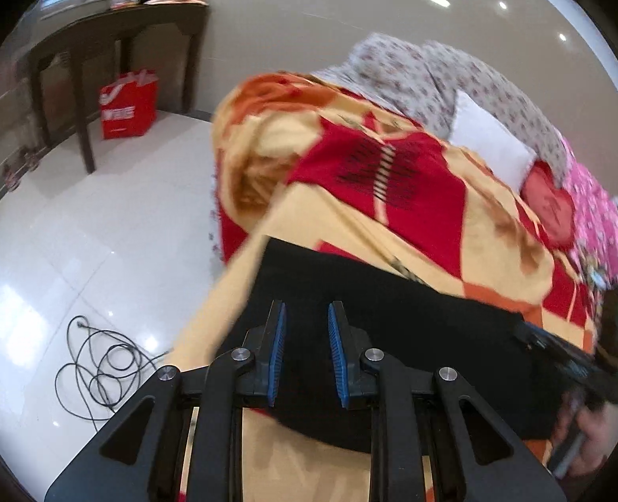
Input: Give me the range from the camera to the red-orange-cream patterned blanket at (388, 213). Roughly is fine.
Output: Around 0.28m.
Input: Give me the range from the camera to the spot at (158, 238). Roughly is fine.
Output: Around 0.73m.
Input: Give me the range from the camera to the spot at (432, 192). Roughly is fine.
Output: Around 0.28m.
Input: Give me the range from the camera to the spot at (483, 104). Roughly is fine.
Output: Around 0.61m.
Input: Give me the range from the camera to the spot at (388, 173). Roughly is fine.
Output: Around 0.29m.
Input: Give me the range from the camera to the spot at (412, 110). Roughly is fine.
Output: Around 0.69m.
